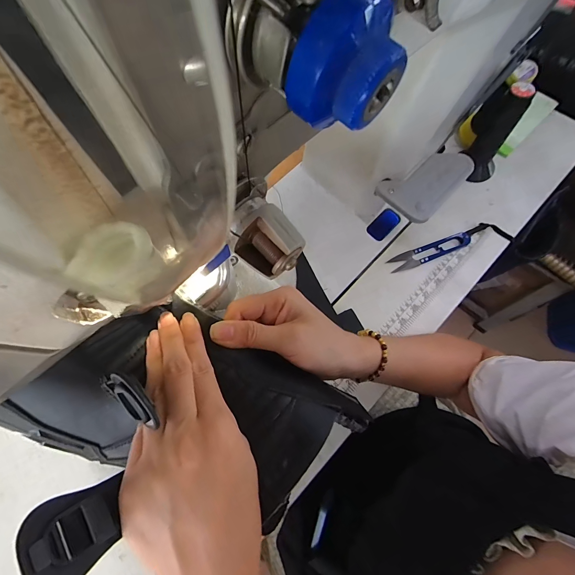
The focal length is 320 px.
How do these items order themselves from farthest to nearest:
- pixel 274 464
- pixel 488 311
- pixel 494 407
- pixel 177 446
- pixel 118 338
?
pixel 488 311 > pixel 494 407 > pixel 118 338 > pixel 274 464 > pixel 177 446

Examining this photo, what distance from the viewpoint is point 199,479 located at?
158 millimetres

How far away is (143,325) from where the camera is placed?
238 mm

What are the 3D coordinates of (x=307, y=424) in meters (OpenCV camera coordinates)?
(0.013, 0.092, 0.214)

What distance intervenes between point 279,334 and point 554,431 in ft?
0.651

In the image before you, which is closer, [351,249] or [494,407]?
[494,407]

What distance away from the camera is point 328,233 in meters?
0.462

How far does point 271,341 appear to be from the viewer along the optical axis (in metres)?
0.222

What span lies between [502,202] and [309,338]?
17.90 inches

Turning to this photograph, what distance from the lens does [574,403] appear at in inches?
8.58

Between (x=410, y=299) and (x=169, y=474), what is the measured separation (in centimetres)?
36.4

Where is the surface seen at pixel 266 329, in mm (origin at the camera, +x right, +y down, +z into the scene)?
(-15, 29, 223)

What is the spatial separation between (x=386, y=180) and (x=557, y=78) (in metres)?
0.510

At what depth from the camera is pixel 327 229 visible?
46.2 cm

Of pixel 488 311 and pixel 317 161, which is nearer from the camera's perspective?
pixel 317 161

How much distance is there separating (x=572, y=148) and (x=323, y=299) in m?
0.572

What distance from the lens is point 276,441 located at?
0.207 m

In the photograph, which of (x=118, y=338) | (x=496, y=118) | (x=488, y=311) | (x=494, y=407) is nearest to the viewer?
(x=118, y=338)

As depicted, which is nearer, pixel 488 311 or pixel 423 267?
pixel 423 267

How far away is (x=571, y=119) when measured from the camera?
23.97 inches

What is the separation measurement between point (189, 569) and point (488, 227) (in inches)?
20.55

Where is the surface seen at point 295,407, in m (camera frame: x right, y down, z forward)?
(0.005, 0.082, 0.218)

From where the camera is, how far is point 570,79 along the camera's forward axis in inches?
21.77
